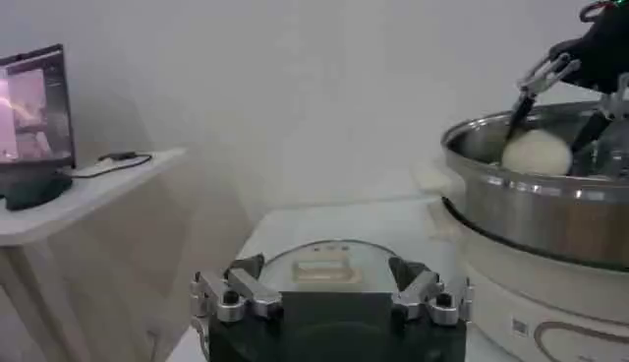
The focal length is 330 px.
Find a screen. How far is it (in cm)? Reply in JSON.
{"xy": [34, 108], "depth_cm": 74.3}
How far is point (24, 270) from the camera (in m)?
1.21
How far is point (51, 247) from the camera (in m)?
1.12
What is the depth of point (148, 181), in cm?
91.9
